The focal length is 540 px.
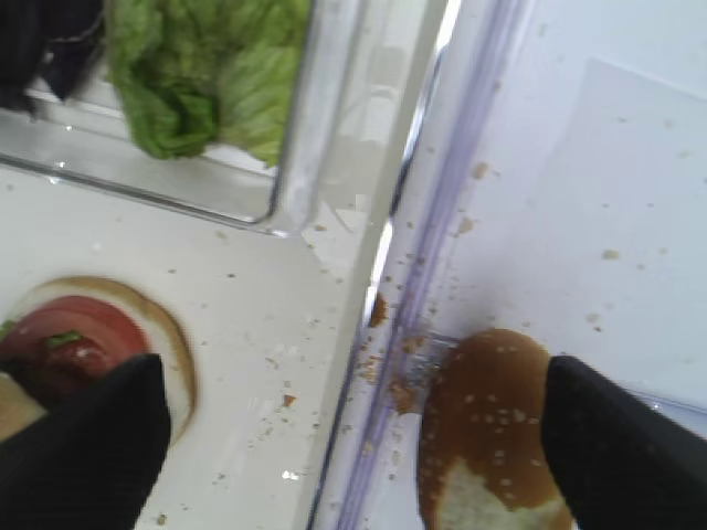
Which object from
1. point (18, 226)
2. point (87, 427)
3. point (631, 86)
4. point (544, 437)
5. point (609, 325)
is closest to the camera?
point (87, 427)

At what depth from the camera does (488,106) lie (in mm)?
204

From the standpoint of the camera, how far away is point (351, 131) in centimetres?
21.2

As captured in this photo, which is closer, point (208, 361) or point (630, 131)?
point (630, 131)

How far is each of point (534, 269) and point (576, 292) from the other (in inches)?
0.76

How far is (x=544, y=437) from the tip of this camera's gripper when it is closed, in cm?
4.2

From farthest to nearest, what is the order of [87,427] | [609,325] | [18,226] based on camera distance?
[18,226] → [609,325] → [87,427]

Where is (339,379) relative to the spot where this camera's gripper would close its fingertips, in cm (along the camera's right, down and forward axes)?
(-0.8, 2.7, 12.8)

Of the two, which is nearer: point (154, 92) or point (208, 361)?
point (154, 92)

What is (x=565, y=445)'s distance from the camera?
109 millimetres

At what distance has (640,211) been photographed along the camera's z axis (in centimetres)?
20.8

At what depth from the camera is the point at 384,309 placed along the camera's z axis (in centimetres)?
23.6

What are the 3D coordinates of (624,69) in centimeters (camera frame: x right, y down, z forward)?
(9.5, -6.4, 19.4)

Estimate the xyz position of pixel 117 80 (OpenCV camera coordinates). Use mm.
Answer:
(-86, -61, 196)

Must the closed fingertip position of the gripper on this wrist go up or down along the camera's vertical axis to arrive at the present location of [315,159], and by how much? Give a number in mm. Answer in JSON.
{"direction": "up", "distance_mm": 64}

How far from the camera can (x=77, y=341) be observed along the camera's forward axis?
9.20 inches

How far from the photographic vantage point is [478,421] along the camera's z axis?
173 millimetres

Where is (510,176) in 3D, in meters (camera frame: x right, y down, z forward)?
(0.060, -0.028, 0.211)

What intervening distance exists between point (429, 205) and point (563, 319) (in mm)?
74

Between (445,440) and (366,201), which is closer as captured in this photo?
(445,440)

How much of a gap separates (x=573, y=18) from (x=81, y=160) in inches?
7.97

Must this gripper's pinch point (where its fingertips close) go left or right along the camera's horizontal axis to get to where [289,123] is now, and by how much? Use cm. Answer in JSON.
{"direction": "left", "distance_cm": 2.0}

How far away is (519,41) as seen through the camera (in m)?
0.20

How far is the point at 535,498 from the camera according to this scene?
0.525ft

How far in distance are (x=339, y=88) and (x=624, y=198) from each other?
0.12 metres

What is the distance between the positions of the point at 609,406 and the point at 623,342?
14.9 centimetres

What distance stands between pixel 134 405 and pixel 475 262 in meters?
0.15
